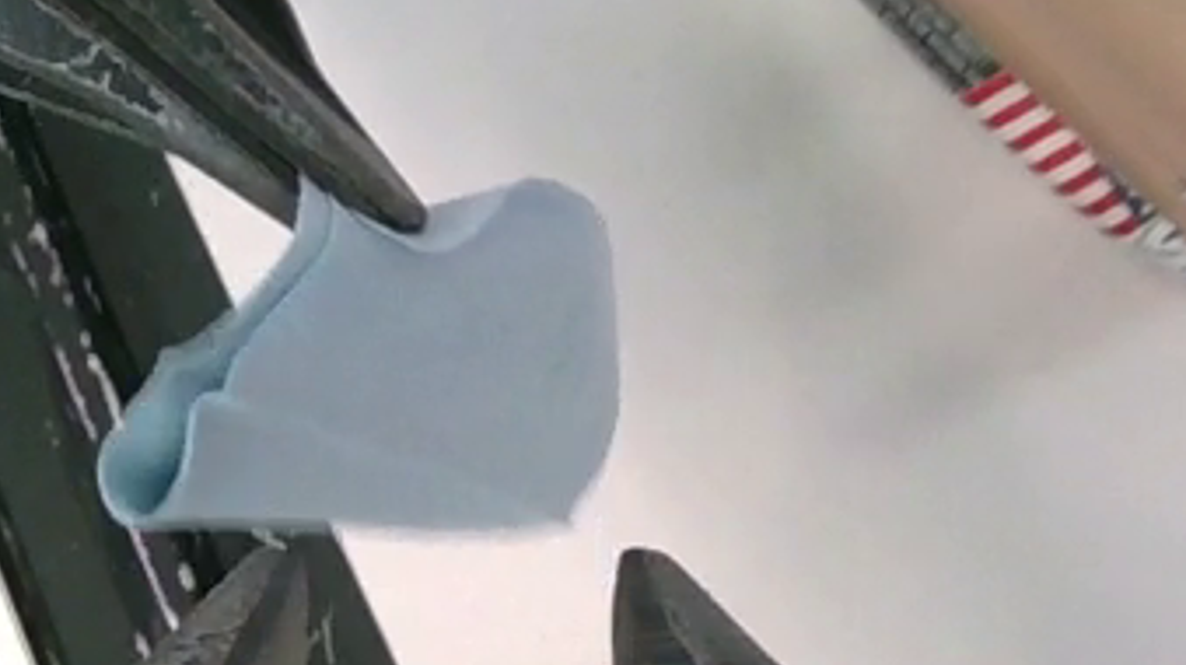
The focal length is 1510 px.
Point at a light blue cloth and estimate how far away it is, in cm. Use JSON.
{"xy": [393, 393], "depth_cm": 18.8}
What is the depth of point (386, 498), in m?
0.189
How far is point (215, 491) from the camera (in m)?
0.175
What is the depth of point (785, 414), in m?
0.408
